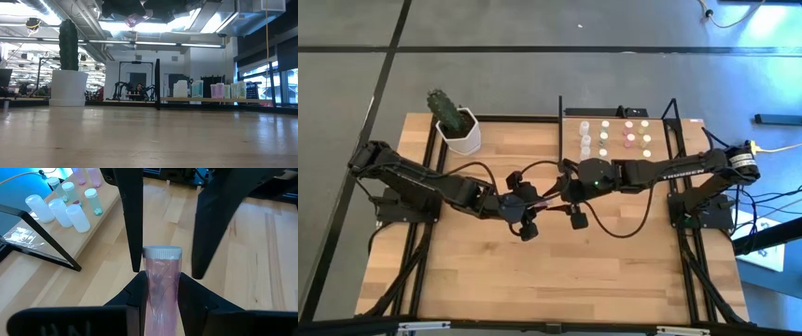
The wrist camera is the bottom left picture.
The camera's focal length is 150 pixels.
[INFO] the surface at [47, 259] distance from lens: 36.7 cm
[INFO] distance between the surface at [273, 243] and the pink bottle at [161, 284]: 42.3 cm
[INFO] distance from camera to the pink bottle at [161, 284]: 9.8 cm
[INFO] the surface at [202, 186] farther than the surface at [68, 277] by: 16.1 cm
